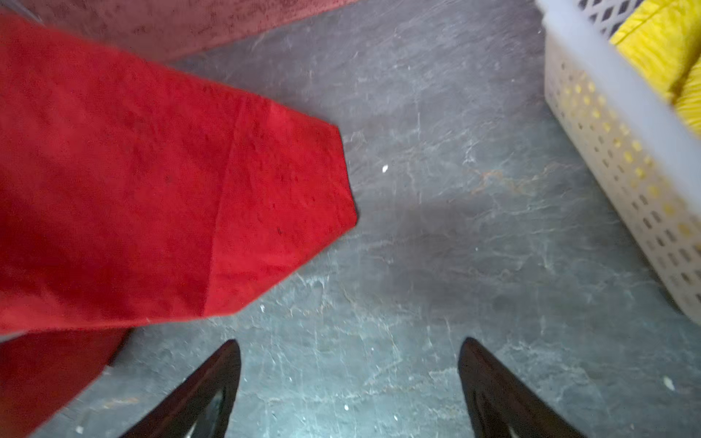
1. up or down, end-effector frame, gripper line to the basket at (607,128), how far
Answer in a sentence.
The basket is 64 millimetres up.
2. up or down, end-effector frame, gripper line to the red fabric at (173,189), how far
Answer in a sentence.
The red fabric at (173,189) is 29 millimetres up.
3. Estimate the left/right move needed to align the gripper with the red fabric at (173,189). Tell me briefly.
Around 112 millimetres to the left.
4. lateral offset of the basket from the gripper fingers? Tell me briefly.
Around 163 millimetres to the right.
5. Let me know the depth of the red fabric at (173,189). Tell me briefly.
162 millimetres from the camera.
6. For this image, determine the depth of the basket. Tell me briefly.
Somewhere near 151 millimetres.
